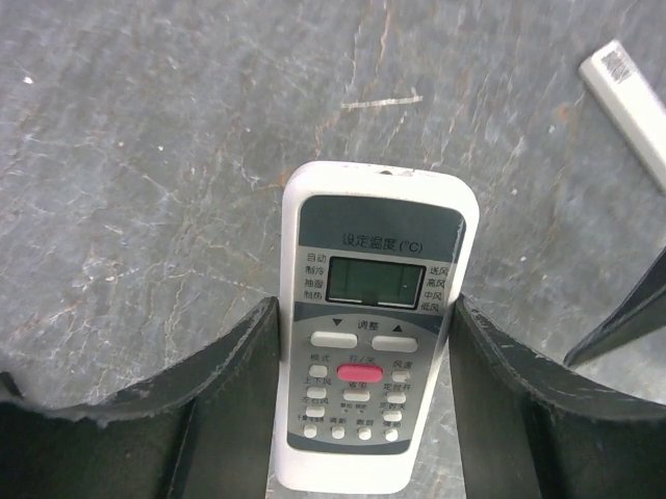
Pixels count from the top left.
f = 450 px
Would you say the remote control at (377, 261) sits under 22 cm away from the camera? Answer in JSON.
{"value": true}
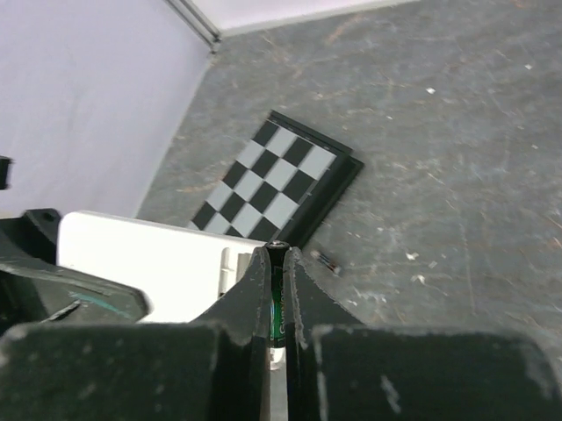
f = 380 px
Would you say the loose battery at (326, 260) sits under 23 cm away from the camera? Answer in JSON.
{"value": false}
